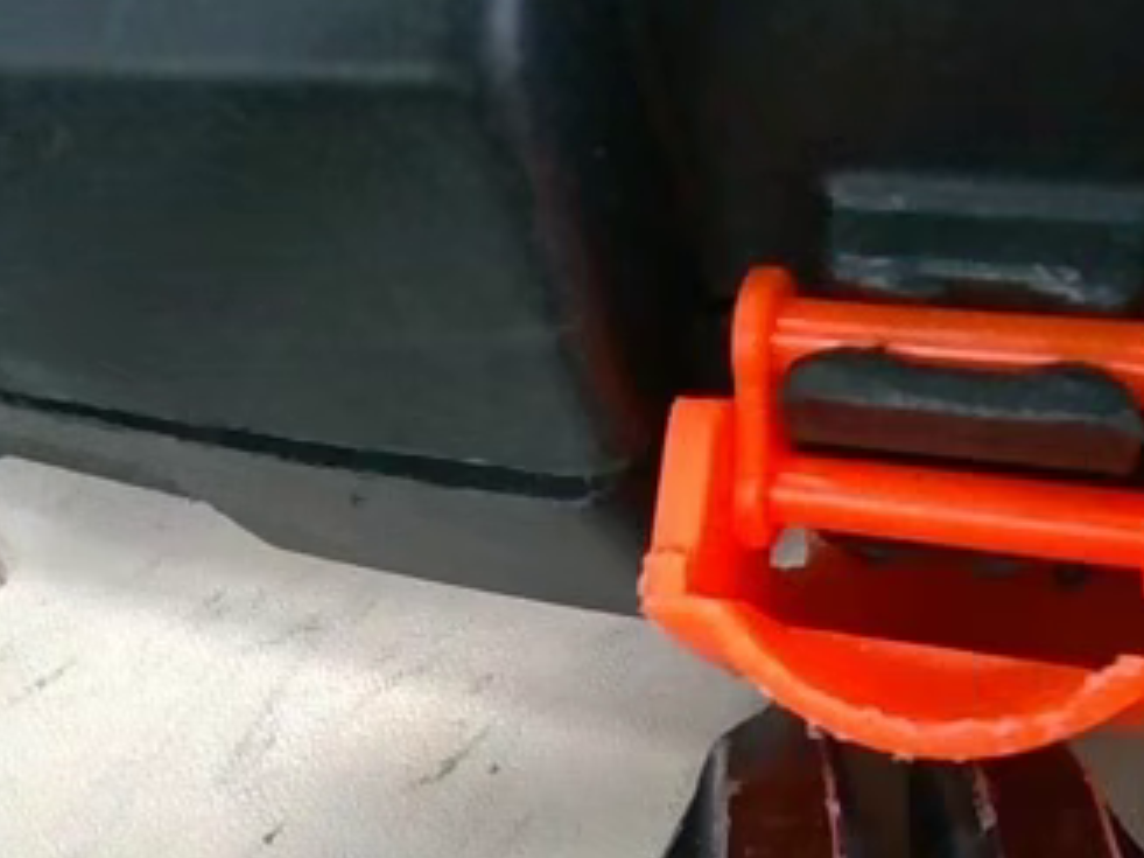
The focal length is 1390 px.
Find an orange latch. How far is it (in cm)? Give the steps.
Location: (914, 646)
Edge pixels: (933, 758), (962, 311)
Size in the image = sqrt((962 - 933)^2 + (758 - 311)^2) = 448 px
Actual size: about 2.1 cm
Depth = focal length * actual size / size in the image = 1390 * 2.1 / 448 = 6.5 cm
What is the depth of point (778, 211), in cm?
6.6
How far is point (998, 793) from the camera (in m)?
0.076
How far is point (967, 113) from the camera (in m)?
0.062
